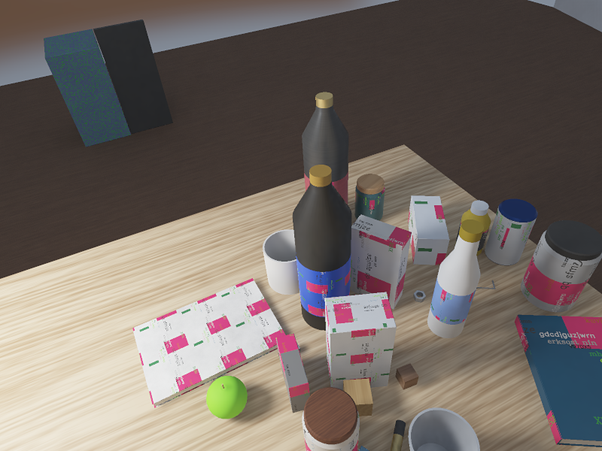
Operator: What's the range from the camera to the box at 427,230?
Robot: roughly 82.2 cm
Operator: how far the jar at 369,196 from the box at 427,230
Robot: roughly 14.3 cm
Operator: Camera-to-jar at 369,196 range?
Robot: roughly 89.7 cm
